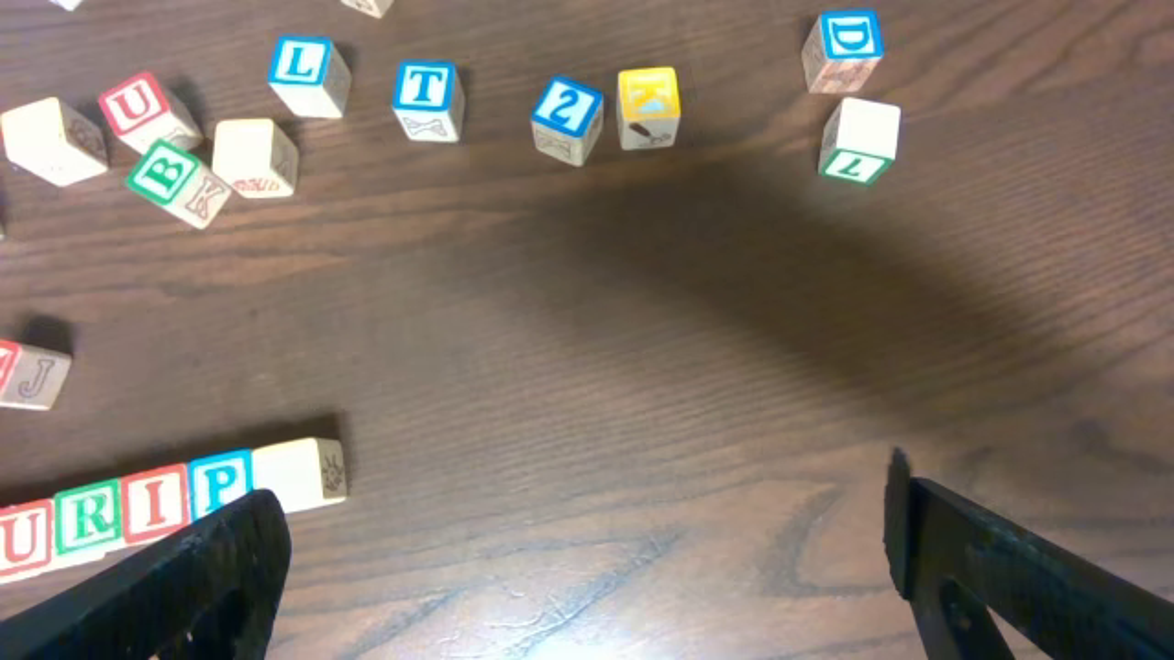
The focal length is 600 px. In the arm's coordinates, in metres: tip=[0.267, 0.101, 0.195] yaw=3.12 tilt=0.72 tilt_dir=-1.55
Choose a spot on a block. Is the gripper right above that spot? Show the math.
Block: at (55, 145)
Spot straight below the gripper: (597, 518)
Error right in the picture ≈ -0.285 m
Error up in the picture ≈ 0.186 m
Picture right, in the arm's axes = (cos(yaw), sin(yaw)) = (cos(3.12), sin(3.12)) = (-1.000, 0.022)
Picture up, in the arm's axes = (-sin(yaw), cos(yaw)) = (-0.022, -1.000)
Move = error right * picture right + error up * picture up = -0.285 * (-1.000, 0.022) + 0.186 * (-0.022, -1.000) = (0.281, -0.192) m
Goal = tip + move = (0.267, 0.101) + (0.281, -0.192) = (0.548, -0.091) m
Length of the move = sqrt(0.281^2 + (-0.192)^2) = 0.340 m
Lined up (within 0.02 m)? 0.340 >= 0.02, so no
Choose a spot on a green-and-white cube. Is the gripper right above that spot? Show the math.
Green-and-white cube: at (173, 180)
Spot straight below the gripper: (597, 518)
Error right in the picture ≈ -0.218 m
Error up in the picture ≈ 0.165 m
Picture right, in the arm's axes = (cos(yaw), sin(yaw)) = (cos(3.12), sin(3.12)) = (-1.000, 0.022)
Picture up, in the arm's axes = (-sin(yaw), cos(yaw)) = (-0.022, -1.000)
Move = error right * picture right + error up * picture up = -0.218 * (-1.000, 0.022) + 0.165 * (-0.022, -1.000) = (0.214, -0.170) m
Goal = tip + move = (0.267, 0.101) + (0.214, -0.170) = (0.481, -0.069) m
Length of the move = sqrt(0.214^2 + (-0.170)^2) = 0.273 m
Lined up (within 0.02 m)? 0.273 >= 0.02, so no
